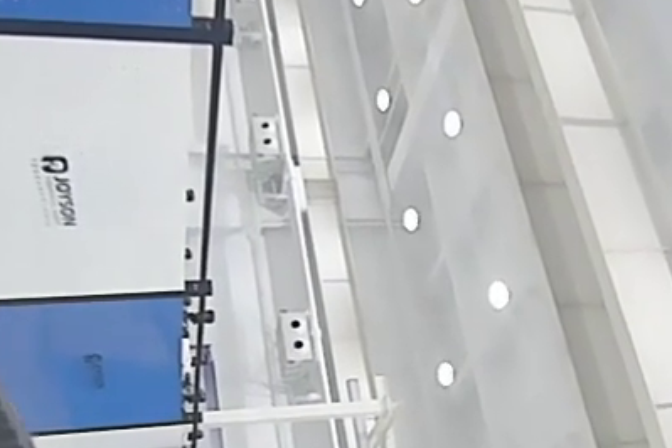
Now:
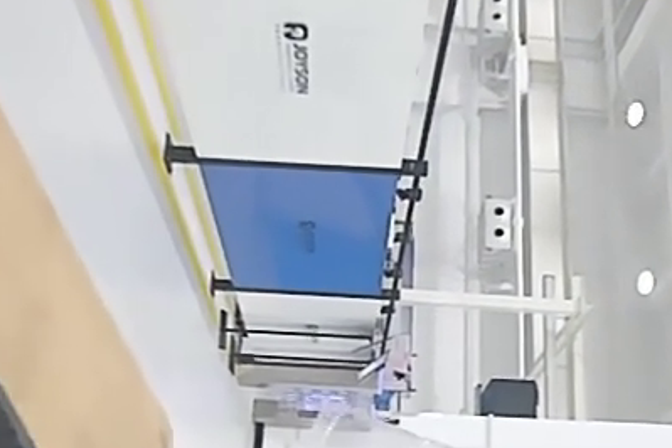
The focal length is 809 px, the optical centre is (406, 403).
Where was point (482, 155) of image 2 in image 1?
[271, 273]
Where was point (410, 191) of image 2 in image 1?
[198, 313]
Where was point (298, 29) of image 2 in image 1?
[57, 162]
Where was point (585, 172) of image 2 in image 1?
[371, 278]
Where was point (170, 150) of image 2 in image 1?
out of view
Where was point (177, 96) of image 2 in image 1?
out of view
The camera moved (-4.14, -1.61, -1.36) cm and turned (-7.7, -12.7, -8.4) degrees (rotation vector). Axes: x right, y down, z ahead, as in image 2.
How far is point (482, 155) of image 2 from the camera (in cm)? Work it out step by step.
Same point in image 1: (271, 273)
Lens distortion: small
Corrected for the turn = (271, 273) rotated by (7.7, 12.7, 8.4) degrees = (479, 154)
Disparity in x = 479 - 482 = -3 px, too small to triangulate
Estimated depth ≈ 701.4 cm
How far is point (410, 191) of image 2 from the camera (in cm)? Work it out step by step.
Same point in image 1: (198, 313)
Lens distortion: small
Corrected for the turn = (198, 313) rotated by (7.7, 12.7, 8.4) degrees = (402, 188)
Disparity in x = 402 - 410 = -8 px, too small to triangulate
Estimated depth ≈ 361.3 cm
